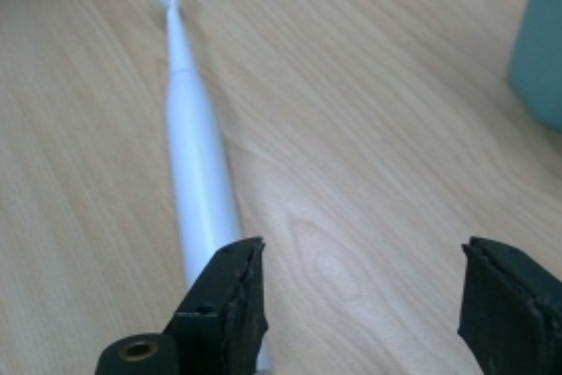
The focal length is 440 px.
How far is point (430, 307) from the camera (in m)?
0.18
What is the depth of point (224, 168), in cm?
18.9
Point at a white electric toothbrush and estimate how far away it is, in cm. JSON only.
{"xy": [208, 216], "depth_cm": 17.5}
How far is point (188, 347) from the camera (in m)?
0.07
